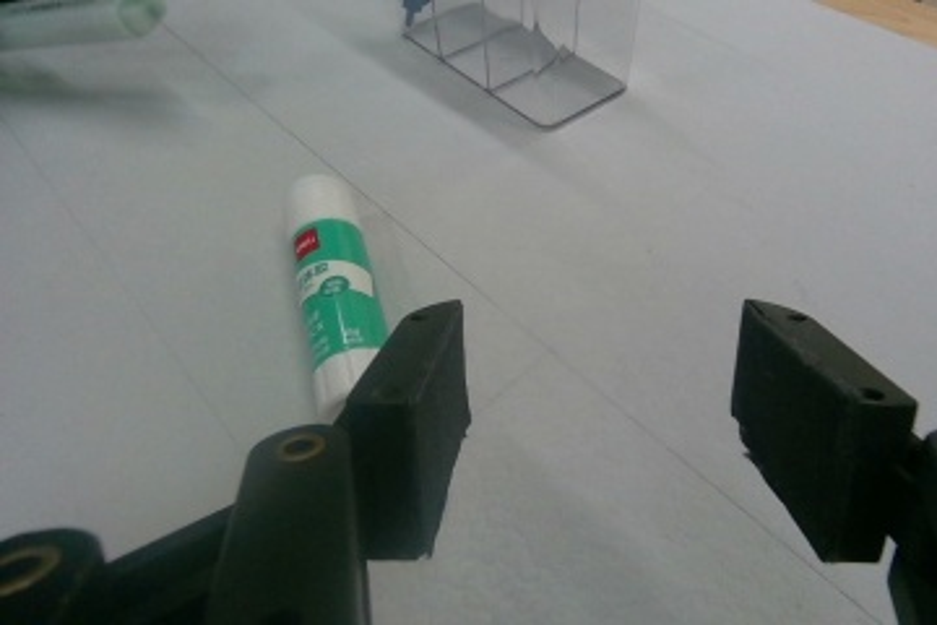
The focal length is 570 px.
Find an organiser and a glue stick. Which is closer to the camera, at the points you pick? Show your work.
Organiser: at (527, 50), depth ≈ 26.6 cm
Glue stick: at (329, 300), depth ≈ 17.4 cm
Depths: 17.4 < 26.6
Answer: glue stick
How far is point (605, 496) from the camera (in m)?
0.164
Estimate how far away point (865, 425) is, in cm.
6.9
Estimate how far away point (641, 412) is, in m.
0.180
